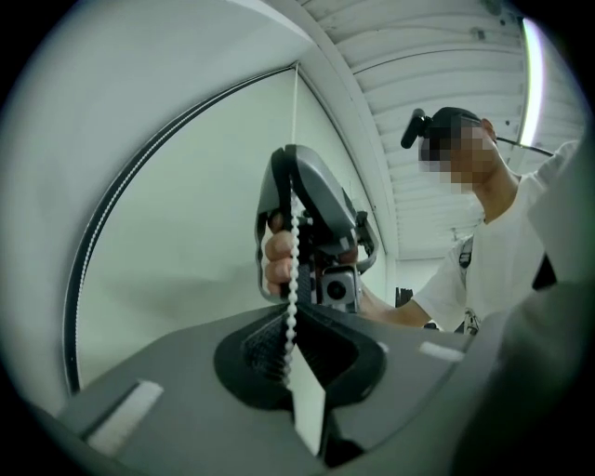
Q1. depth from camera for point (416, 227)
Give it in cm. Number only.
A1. 208.7

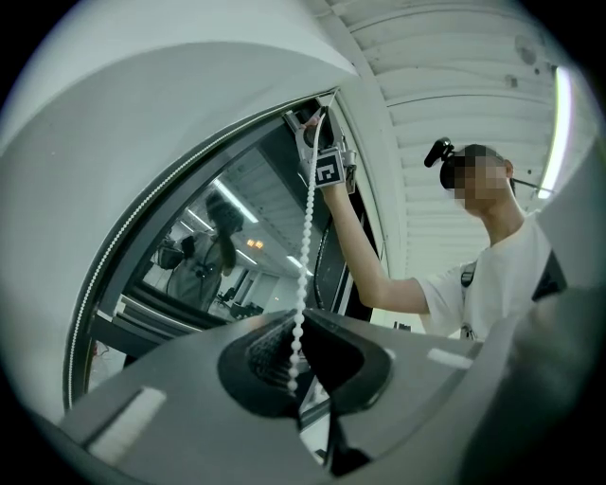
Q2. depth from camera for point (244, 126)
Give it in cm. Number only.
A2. 28.8

